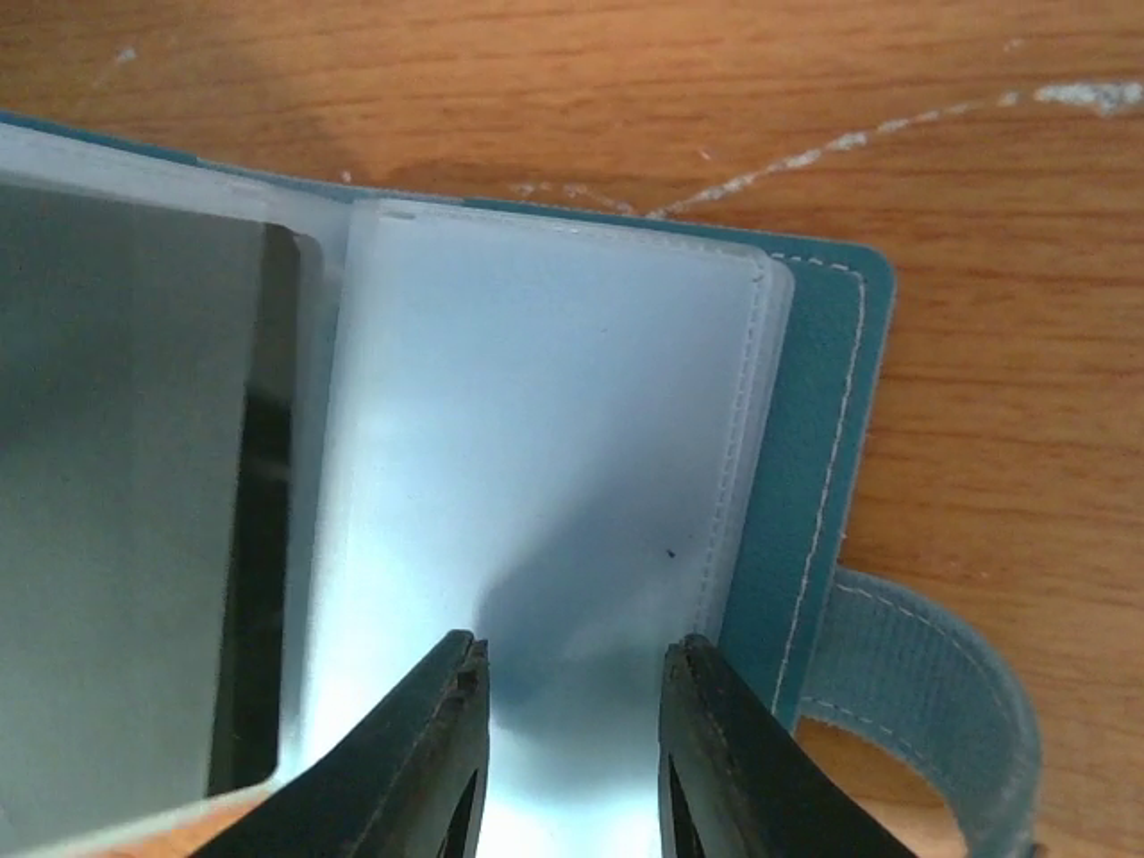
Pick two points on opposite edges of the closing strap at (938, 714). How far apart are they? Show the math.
True span ~ 3.4 cm
Endpoints: (823, 618), (1036, 795)
Span in the image = sqrt((1036 - 823)**2 + (795 - 618)**2) = 277 px
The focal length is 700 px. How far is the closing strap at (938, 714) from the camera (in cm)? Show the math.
Depth = focal length * true span / span in the image = 700 * 3.4 / 277 = 8.6 cm
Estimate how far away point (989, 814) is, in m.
0.086
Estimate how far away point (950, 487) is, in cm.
8.9
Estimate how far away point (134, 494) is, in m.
0.088
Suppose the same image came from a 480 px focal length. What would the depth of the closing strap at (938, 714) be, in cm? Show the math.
Depth = focal length * true span / span in the image = 480 * 3.4 / 277 = 5.9 cm
